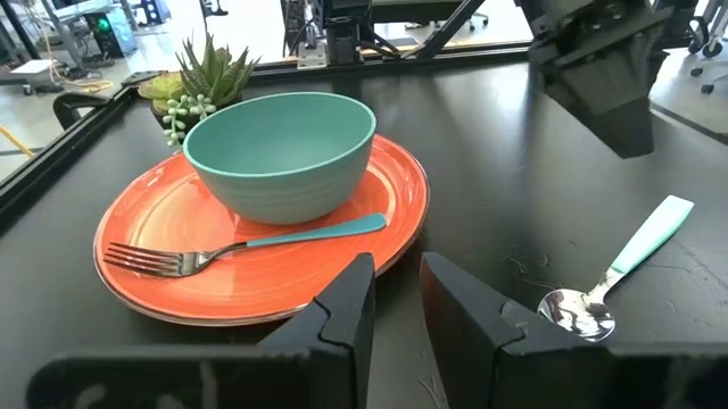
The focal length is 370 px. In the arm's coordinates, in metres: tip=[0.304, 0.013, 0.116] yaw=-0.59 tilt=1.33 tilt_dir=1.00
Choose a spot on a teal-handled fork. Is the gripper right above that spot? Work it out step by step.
Teal-handled fork: pixel (246, 245)
Where the gripper would land: below the picture
Gap right in the picture ≈ -0.110 m
Gap up in the picture ≈ 0.137 m
Picture right, in the arm's axes = (cos(yaw), sin(yaw)) = (cos(-0.59), sin(-0.59)) = (0.831, -0.556)
Picture up, in the arm's axes = (-sin(yaw), cos(yaw)) = (0.556, 0.831)
Move = gap right × picture right + gap up × picture up = -0.110 × (0.831, -0.556) + 0.137 × (0.556, 0.831) = (-0.015, 0.175) m
New position = tip + move = (0.304, 0.013) + (-0.015, 0.175) = (0.289, 0.188) m
Distance to move = √((-0.015)² + 0.175²) = 0.176 m
Lined up (within 0.02 m)? 0.176 ≥ 0.02, so no
